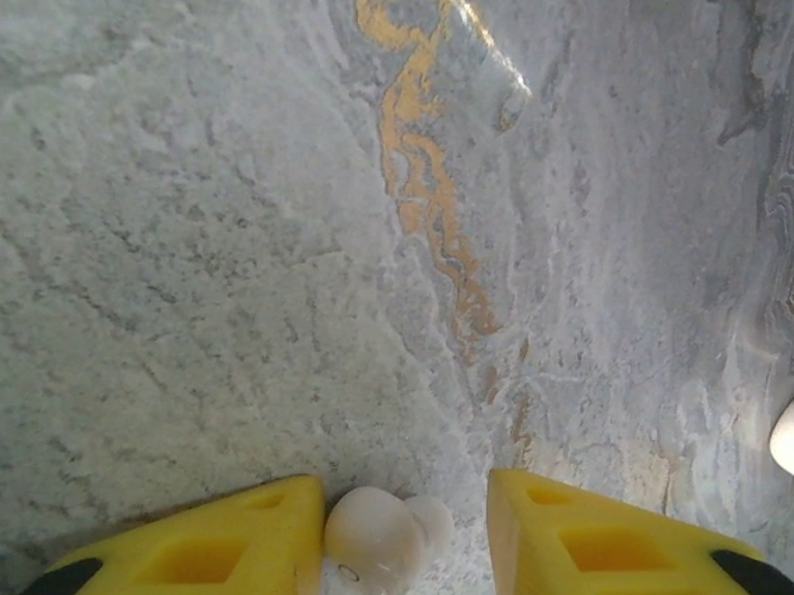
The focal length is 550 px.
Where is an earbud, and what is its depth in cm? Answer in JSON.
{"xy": [382, 537], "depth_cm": 8.8}
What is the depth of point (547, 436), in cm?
12.6
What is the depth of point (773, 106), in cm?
12.3
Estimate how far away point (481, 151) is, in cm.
8.2
